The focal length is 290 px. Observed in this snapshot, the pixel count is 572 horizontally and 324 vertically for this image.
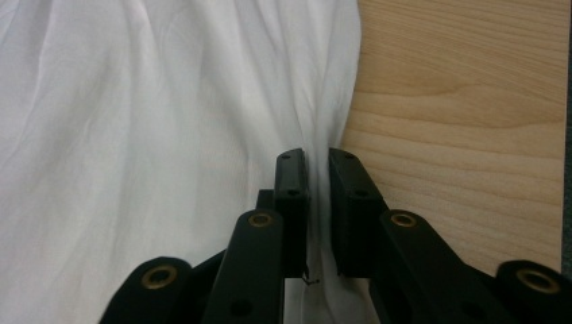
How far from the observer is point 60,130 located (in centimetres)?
14.5

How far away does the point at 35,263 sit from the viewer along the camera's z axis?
11.6 cm

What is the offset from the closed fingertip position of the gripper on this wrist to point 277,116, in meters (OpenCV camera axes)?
(-0.012, -0.026, 0.014)

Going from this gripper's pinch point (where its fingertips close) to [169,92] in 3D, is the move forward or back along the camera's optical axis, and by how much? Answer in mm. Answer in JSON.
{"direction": "forward", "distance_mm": 33}

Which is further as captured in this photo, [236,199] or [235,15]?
[235,15]

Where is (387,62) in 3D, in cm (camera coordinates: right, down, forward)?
(5.4, -5.2, 15.4)

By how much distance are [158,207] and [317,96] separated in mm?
80

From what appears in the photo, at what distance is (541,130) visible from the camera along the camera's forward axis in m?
0.13

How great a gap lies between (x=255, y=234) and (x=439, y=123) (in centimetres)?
11.3

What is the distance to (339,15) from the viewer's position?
0.492ft

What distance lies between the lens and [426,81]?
148 mm

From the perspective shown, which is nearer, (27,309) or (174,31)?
(27,309)

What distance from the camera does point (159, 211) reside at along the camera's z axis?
11.9 cm

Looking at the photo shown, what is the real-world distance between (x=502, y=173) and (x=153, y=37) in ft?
0.62

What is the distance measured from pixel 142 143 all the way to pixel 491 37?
0.19 m

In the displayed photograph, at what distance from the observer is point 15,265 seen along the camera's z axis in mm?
117

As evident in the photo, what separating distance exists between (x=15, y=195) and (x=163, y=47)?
0.10m

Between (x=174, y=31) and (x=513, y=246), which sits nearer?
(x=513, y=246)

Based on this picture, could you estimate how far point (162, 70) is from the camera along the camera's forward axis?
153 mm

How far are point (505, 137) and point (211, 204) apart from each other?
0.437 feet

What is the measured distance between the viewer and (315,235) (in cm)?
9.6

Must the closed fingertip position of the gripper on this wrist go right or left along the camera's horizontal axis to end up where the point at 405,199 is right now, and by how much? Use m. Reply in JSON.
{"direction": "right", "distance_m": 0.044}

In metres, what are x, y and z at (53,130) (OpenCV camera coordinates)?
(-0.116, -0.016, 0.145)

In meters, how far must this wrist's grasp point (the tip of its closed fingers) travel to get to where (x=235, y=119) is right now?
0.05

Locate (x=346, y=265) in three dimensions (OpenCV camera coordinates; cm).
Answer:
(1.6, 2.8, 8.0)
